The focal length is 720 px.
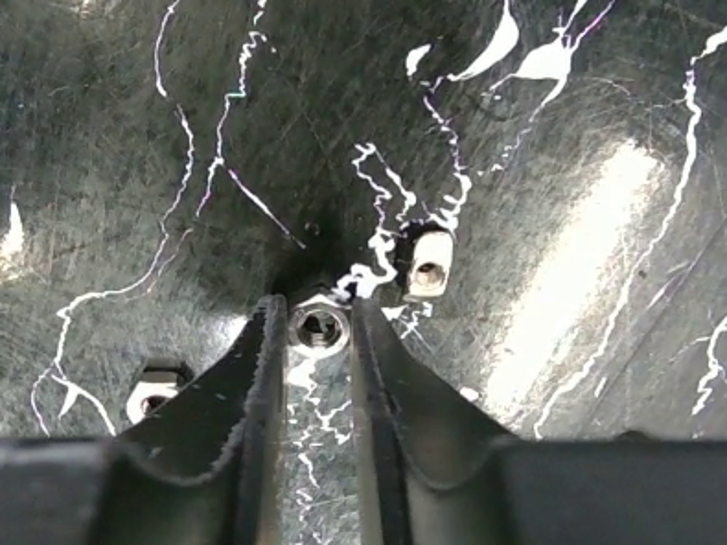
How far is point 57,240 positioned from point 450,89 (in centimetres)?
8.3

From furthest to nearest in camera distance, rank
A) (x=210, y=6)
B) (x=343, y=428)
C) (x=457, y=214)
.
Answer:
1. (x=343, y=428)
2. (x=457, y=214)
3. (x=210, y=6)

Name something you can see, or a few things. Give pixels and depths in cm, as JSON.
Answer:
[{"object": "small silvery nut", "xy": [319, 326], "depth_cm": 15.4}]

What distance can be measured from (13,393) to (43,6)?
8.5 cm

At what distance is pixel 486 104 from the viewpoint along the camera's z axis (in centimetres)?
13.5

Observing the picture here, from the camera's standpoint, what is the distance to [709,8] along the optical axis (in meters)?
0.129

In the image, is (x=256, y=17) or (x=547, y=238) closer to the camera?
(x=256, y=17)

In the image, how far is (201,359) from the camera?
15.7 cm

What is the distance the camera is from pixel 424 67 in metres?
0.131

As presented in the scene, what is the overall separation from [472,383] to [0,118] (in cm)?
11.1

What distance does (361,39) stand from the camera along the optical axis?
0.128 metres

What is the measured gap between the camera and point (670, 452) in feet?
0.117

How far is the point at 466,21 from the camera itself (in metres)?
0.128

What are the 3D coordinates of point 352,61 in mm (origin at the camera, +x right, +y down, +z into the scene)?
(-2, -39, 130)

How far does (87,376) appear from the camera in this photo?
0.516ft

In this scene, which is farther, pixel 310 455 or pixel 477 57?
pixel 310 455

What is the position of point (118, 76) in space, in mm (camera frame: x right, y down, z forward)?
(-45, -36, 129)

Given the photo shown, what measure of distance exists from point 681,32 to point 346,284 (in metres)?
0.079
